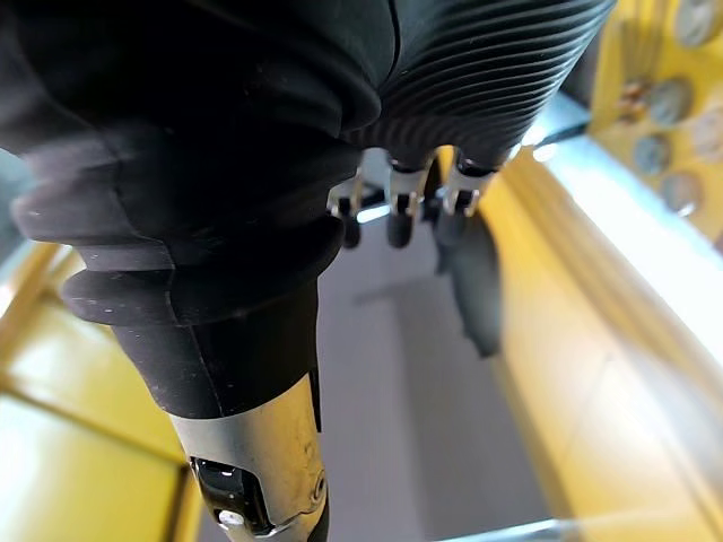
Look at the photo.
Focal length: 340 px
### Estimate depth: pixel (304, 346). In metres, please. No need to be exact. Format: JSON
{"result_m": 0.08}

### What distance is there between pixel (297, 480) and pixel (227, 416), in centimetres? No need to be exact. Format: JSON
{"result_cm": 3}

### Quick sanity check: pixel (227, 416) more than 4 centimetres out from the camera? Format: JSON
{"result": true}

